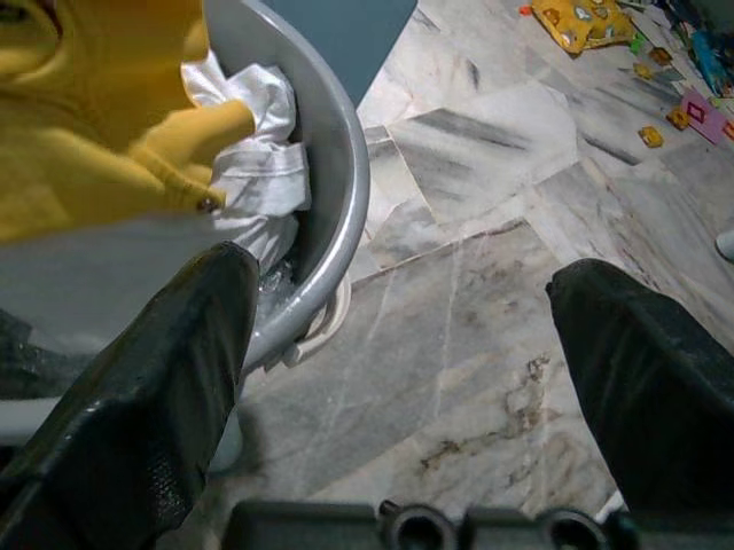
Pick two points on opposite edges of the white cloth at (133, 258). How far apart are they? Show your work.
Actual size ≈ 23.5 cm
Opposite edges: (43, 347), (294, 101)
Size in pixels = √((294 - 43)² + (347 - 101)²) = 351 px
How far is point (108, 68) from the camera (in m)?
0.195
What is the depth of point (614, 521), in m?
0.055
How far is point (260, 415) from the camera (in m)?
0.772
